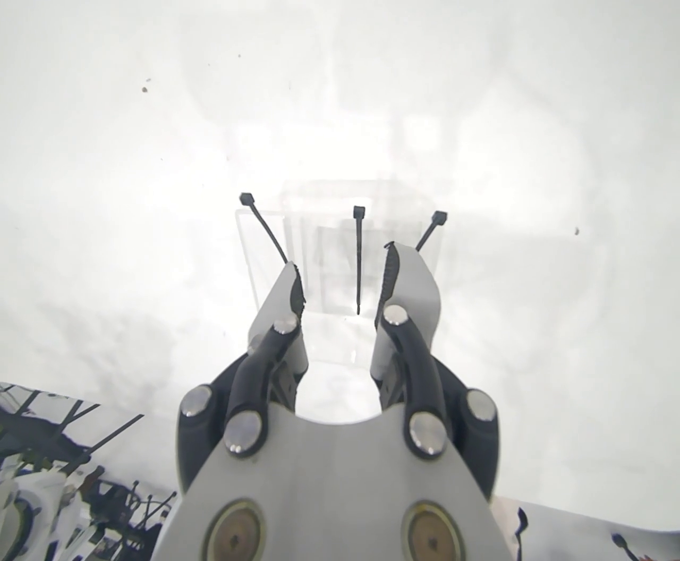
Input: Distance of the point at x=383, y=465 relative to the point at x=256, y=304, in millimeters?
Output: 168 millimeters
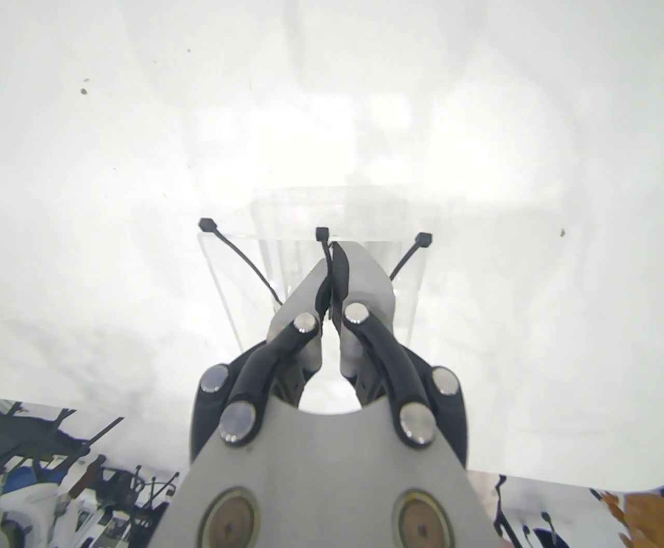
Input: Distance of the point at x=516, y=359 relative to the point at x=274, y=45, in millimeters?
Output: 227 millimeters
